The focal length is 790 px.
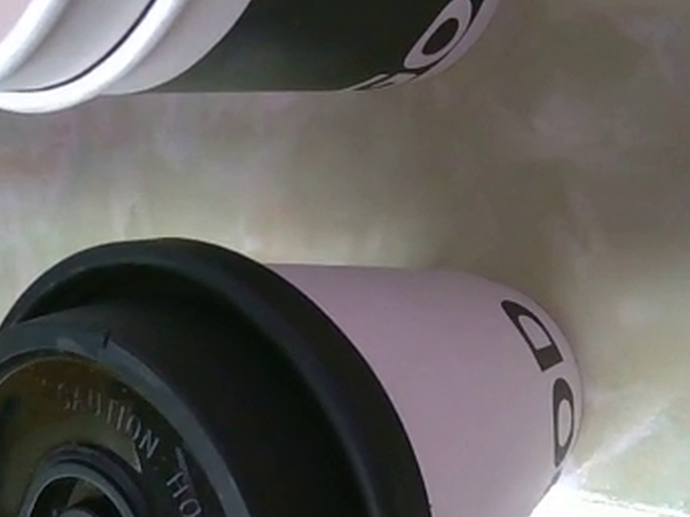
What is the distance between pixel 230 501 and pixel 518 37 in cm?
14.2

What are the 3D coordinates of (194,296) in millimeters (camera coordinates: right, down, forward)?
(-21, 5, 111)

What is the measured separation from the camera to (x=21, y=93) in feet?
0.40

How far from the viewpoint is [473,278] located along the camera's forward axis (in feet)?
0.62

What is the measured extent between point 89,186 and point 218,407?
0.699 ft

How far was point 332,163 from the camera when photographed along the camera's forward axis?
0.742 feet

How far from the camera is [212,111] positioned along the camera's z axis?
25.1 cm

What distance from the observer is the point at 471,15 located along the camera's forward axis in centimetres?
18.4

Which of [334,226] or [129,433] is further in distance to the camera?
[334,226]

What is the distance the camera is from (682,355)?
17.4cm

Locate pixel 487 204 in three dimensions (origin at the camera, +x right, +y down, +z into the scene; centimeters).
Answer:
(3.6, -1.3, 20.0)

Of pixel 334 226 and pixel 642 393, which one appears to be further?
pixel 334 226

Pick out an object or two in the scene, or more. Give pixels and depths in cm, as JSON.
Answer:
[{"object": "takeout coffee", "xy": [433, 389], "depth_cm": 11.5}]

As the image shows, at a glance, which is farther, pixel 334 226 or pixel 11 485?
pixel 334 226

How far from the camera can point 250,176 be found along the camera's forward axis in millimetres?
244

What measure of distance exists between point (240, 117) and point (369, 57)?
0.09 metres

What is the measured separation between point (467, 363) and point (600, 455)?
0.250 feet

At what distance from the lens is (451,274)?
0.18m
